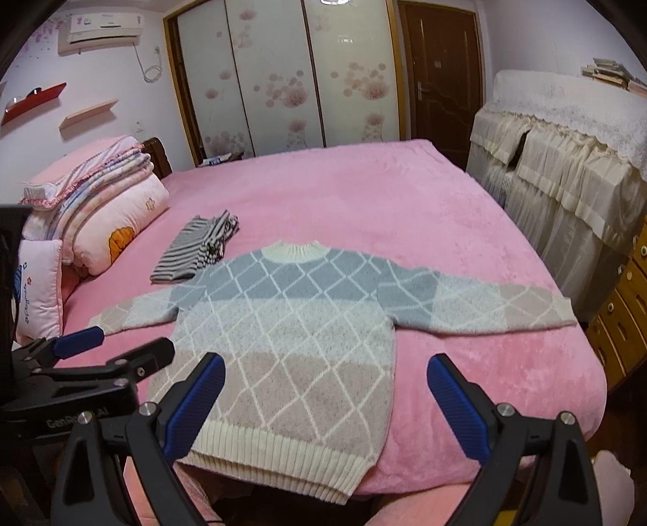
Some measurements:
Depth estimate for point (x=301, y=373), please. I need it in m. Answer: 0.369m
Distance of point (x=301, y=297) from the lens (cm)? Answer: 50.8cm
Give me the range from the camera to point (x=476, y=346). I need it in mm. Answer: 362mm
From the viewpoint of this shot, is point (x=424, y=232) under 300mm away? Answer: no
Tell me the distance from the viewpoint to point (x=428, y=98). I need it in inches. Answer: 88.9in
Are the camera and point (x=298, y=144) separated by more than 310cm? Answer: no
